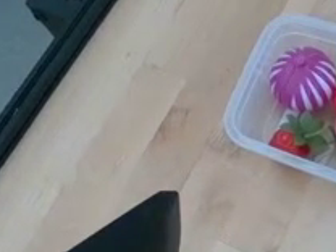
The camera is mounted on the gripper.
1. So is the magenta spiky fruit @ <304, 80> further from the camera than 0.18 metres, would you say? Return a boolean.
true
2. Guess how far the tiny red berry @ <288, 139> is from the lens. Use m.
around 0.394 metres
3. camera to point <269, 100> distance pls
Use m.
around 0.439 metres
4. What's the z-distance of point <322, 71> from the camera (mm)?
around 401 millimetres
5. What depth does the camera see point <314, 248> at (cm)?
around 38.9 centimetres
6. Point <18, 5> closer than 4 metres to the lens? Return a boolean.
true
